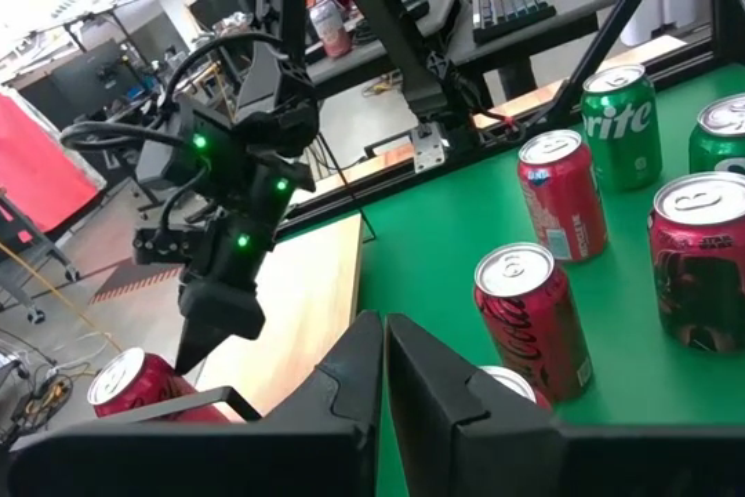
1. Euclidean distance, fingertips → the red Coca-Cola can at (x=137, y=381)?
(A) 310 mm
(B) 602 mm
(A)
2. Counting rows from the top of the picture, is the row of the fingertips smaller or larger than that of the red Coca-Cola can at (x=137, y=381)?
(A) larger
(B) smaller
(B)
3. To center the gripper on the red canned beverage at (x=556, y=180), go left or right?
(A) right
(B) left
(A)
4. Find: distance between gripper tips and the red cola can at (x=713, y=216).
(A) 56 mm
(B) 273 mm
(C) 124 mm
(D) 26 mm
(B)
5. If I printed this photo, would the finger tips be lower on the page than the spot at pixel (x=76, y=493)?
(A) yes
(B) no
(B)
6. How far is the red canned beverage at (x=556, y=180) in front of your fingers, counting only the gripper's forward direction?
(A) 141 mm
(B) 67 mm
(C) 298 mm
(C)
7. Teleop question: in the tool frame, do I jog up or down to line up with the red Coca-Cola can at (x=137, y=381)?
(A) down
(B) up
(A)
